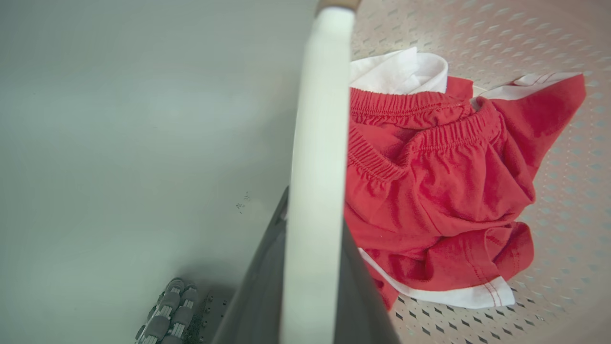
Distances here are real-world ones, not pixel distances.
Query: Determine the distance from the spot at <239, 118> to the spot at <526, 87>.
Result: 30.4 cm
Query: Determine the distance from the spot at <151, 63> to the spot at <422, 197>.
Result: 31.6 cm
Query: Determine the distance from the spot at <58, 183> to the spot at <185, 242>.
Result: 15.6 cm
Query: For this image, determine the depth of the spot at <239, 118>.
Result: 31.1 cm or so.
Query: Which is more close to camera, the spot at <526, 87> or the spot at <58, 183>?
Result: Closer: the spot at <526, 87>
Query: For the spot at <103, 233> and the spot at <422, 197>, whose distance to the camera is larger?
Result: The spot at <103, 233> is more distant.
